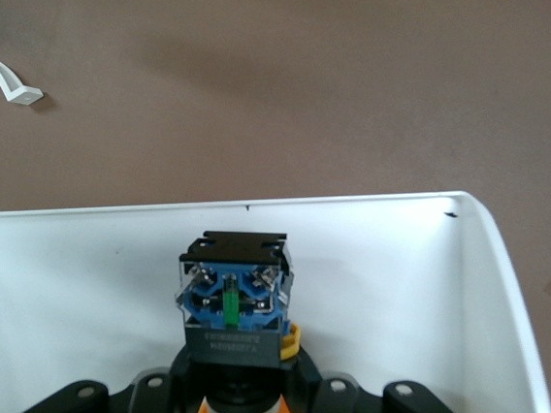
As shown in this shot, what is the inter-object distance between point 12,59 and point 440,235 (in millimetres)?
476

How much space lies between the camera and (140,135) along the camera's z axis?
0.402 m

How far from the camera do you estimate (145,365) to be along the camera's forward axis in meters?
0.214

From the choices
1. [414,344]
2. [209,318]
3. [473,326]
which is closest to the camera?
[209,318]

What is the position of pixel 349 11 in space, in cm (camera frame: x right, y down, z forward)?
(7.4, -19.5, 37.7)

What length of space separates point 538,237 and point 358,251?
275mm

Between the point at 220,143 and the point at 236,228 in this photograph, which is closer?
the point at 236,228

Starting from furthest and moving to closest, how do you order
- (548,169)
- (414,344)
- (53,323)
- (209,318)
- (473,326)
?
(548,169) → (53,323) → (414,344) → (473,326) → (209,318)

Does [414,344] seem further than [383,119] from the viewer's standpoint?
No

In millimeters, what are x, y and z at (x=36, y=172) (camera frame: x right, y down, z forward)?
(-267, -38, 416)

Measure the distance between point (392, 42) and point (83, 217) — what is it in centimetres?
32.5

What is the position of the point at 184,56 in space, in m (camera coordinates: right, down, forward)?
(-0.095, -0.157, 0.396)

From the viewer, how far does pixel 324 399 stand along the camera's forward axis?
0.347 ft

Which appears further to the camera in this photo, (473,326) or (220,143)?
(220,143)

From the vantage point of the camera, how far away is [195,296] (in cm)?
12.2

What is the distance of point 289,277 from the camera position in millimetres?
132

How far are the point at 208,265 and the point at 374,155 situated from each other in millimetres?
293

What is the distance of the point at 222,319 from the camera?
0.122 metres

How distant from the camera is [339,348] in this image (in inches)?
7.86

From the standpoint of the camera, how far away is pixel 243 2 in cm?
38.8

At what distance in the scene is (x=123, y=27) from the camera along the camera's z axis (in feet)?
1.320

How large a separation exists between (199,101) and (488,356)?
340 mm

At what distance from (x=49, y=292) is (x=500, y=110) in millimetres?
406
